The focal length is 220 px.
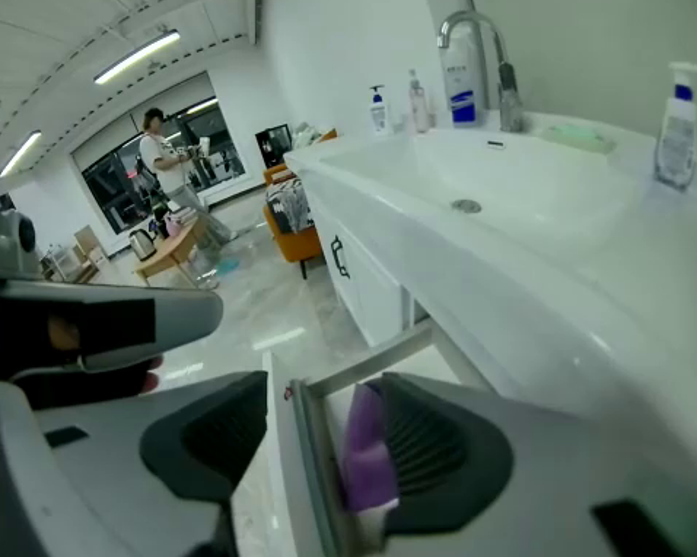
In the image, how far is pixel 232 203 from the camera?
3.549m

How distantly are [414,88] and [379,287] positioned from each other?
60.4 cm

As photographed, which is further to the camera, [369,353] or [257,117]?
[257,117]

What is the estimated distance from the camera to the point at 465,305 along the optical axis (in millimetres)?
111

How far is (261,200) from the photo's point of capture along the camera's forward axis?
3.161 meters

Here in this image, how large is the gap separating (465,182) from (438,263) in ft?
1.564

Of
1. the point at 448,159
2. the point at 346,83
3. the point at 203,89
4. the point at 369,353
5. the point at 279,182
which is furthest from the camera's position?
the point at 203,89

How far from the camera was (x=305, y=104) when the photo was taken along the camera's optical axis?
182.8cm

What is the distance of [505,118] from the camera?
1.150 ft

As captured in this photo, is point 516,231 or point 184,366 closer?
point 516,231

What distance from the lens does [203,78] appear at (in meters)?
2.418

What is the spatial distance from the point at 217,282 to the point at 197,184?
3208 millimetres

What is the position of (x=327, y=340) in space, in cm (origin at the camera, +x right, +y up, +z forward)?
(-9.6, -29.4, 102.6)

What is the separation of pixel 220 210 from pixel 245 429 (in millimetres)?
4143

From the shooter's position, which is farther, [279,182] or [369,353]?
[279,182]

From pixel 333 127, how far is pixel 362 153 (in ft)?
3.997

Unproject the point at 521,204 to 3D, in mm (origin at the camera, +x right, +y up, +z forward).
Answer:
(340, 136, 367)

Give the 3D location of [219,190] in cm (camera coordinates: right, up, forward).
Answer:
(-243.7, 167.6, 358.6)

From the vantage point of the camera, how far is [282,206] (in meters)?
1.074

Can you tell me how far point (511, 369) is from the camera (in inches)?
3.57

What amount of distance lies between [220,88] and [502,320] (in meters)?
4.562

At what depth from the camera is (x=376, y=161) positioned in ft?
1.907

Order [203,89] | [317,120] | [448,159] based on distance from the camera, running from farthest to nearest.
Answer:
[203,89], [317,120], [448,159]
